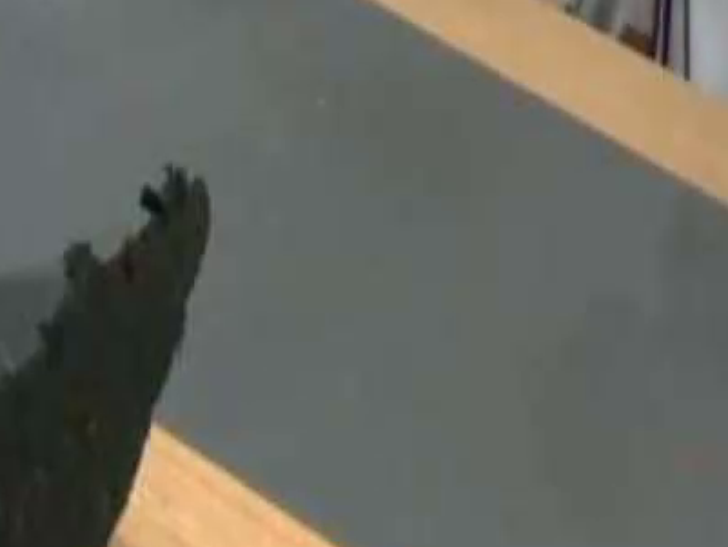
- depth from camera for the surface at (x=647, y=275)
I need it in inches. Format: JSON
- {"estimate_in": 18.6}
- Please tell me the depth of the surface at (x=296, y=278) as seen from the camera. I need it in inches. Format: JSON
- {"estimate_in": 15.2}
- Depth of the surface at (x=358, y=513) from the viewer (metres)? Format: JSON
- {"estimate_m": 0.304}
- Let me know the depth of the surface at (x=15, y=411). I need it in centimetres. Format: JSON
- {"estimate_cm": 9.2}
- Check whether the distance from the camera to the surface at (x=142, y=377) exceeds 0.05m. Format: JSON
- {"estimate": true}
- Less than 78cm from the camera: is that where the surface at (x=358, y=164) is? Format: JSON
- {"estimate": true}
